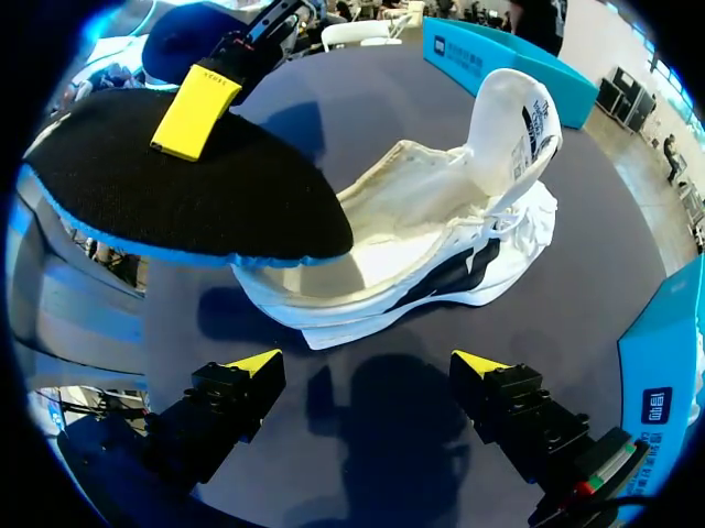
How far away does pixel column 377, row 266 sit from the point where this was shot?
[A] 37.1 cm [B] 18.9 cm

B

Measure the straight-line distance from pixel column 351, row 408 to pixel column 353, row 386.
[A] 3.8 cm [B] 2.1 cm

B

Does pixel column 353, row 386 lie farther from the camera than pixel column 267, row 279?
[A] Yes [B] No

A

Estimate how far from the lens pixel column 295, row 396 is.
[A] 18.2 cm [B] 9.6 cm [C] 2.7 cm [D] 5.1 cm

A

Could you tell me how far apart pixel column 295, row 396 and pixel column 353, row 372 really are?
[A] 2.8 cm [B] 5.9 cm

B

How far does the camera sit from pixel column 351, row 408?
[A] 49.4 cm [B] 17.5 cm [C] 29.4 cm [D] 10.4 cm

B

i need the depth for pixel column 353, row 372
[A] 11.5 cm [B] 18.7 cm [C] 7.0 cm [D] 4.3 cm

B

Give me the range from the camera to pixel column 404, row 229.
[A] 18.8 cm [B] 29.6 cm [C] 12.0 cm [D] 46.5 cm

A

